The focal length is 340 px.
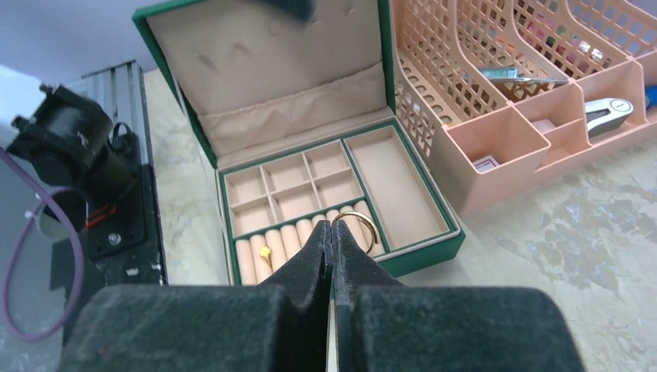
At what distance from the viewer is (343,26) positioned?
34.2 cm

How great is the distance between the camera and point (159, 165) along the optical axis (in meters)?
0.483

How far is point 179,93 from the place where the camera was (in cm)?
33.0

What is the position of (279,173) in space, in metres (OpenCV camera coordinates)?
(-0.066, -0.022, 0.398)

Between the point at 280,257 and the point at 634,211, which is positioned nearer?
the point at 280,257

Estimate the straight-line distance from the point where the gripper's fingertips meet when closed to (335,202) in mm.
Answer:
223

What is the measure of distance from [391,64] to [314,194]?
167 mm

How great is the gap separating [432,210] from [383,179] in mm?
66

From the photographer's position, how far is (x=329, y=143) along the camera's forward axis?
15.51 inches

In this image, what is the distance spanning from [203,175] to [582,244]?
1.537 ft

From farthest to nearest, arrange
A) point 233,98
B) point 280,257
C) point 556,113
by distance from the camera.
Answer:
point 556,113 > point 233,98 > point 280,257

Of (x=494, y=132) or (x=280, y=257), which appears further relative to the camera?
(x=494, y=132)

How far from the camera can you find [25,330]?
366 millimetres

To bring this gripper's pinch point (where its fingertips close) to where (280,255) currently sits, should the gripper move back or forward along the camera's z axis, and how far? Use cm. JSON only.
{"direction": "forward", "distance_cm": 18.1}

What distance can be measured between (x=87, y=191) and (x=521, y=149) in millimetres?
510

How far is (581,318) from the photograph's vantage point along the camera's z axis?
32.2cm

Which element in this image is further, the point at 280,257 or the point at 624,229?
the point at 624,229

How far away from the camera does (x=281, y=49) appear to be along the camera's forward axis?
342 millimetres

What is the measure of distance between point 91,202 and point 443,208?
0.430 meters

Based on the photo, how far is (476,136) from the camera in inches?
14.79

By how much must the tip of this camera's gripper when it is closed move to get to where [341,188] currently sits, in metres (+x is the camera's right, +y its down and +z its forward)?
(0.009, -0.019, 0.232)

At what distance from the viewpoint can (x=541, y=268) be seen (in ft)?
1.154

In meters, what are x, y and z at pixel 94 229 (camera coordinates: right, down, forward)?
(-0.304, 0.047, 0.421)

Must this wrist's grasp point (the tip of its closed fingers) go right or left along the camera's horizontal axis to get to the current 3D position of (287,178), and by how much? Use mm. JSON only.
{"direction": "left", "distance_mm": 54}

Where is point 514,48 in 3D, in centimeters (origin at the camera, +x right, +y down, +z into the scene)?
(23.1, -18.4, 42.8)

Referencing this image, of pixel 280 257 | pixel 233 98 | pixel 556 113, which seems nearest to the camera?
pixel 280 257

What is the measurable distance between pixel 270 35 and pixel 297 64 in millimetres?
40
